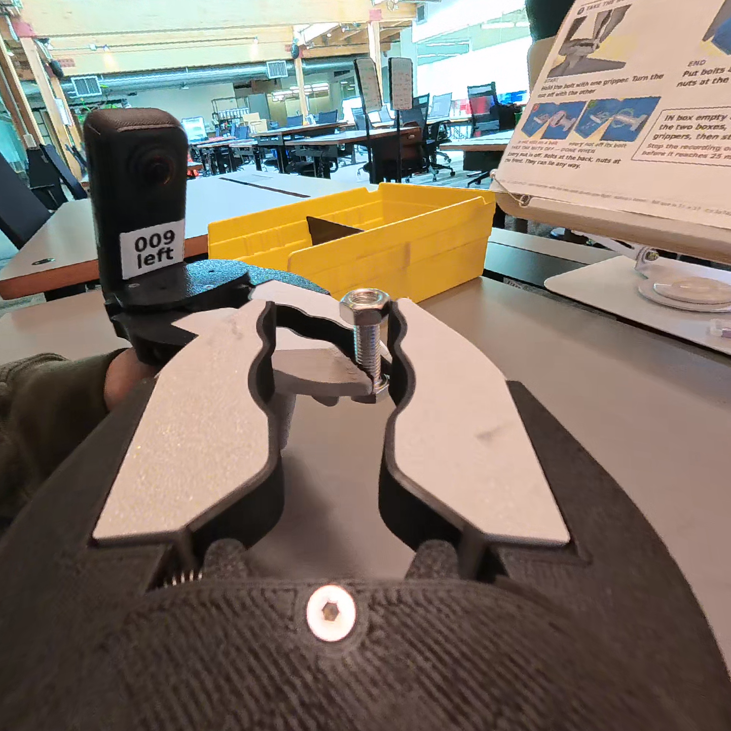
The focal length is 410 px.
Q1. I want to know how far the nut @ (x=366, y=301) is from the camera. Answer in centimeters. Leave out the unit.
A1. 14.4

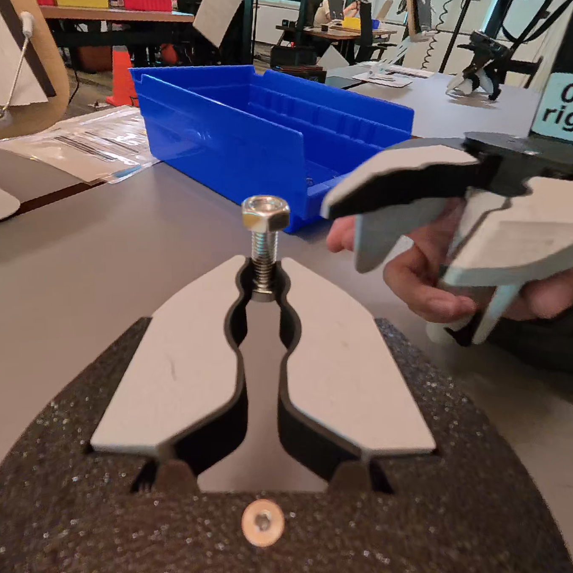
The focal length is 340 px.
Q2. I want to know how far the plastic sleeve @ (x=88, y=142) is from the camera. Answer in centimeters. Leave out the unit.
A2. 47.6

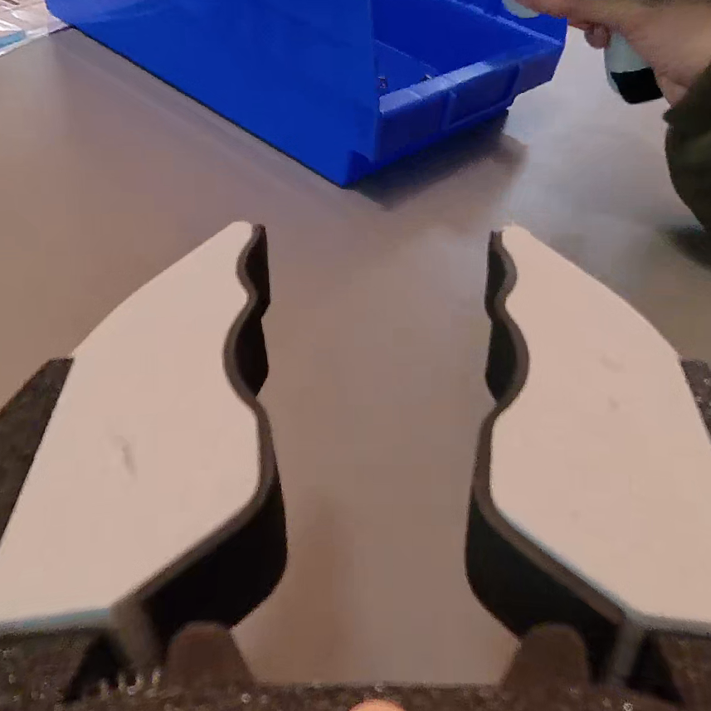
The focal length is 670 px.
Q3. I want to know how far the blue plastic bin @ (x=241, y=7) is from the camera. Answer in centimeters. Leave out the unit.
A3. 31.1

